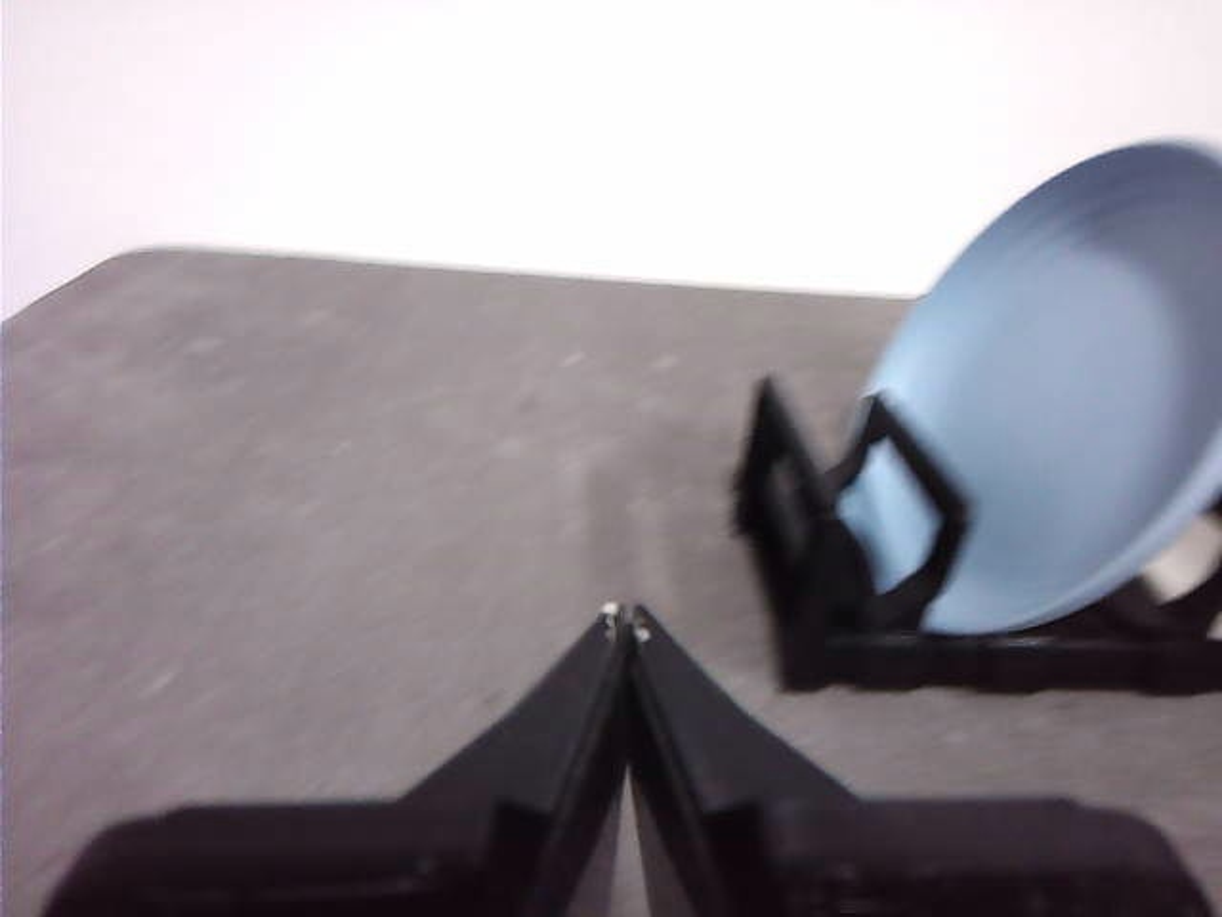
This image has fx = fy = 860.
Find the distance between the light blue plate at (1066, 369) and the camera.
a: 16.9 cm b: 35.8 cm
b
